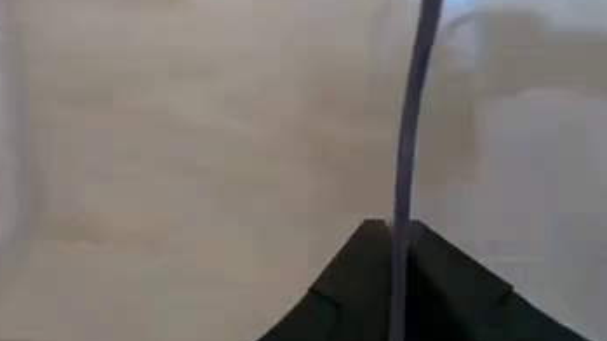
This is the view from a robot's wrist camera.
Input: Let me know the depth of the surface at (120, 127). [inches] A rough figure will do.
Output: 9 in.
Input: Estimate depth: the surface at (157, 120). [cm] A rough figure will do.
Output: 22 cm.
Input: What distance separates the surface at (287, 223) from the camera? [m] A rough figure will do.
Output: 0.22 m.
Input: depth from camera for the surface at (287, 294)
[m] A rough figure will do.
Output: 0.22 m.
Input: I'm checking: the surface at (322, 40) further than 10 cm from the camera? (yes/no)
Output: Yes.
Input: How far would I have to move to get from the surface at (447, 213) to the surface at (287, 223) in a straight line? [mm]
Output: 60 mm.
